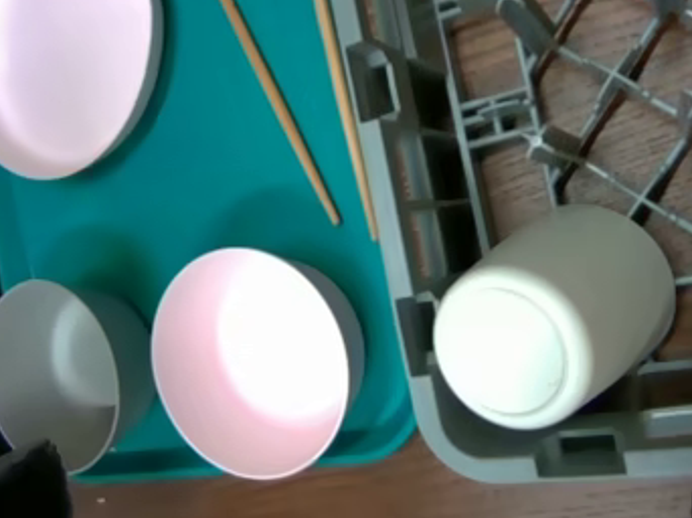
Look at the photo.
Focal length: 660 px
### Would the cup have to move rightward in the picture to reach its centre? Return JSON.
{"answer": "no"}

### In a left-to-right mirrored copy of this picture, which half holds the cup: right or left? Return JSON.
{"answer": "left"}

